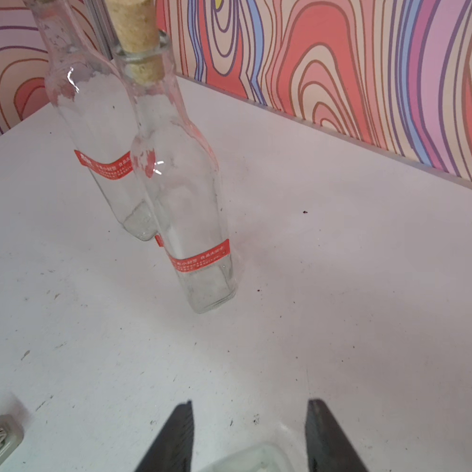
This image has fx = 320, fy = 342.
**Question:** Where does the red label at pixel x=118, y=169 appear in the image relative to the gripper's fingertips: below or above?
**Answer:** above

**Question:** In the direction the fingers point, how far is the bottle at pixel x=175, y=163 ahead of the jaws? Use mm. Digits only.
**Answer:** 142

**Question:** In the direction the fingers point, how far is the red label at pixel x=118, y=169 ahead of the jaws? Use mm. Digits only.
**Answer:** 252

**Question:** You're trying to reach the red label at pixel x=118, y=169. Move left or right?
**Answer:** left

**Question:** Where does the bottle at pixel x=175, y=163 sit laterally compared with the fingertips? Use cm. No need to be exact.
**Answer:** 5 to the left

